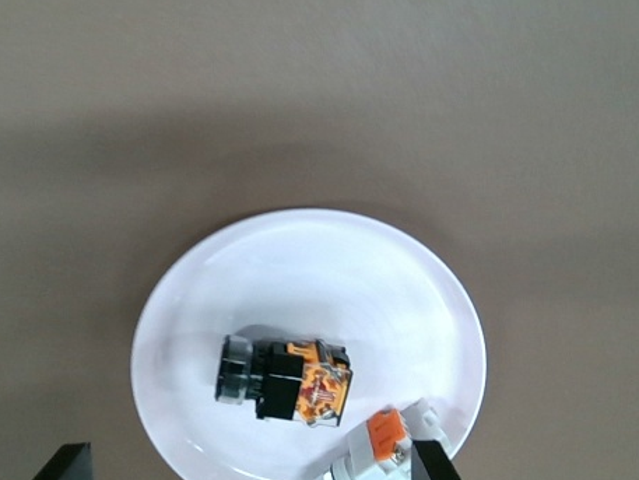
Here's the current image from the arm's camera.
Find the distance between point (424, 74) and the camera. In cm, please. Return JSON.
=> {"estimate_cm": 26.7}
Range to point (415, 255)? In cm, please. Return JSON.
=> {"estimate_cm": 28.4}
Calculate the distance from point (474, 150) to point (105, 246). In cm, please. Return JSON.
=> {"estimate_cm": 19.8}
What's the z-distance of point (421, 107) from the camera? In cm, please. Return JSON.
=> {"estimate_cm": 27.1}
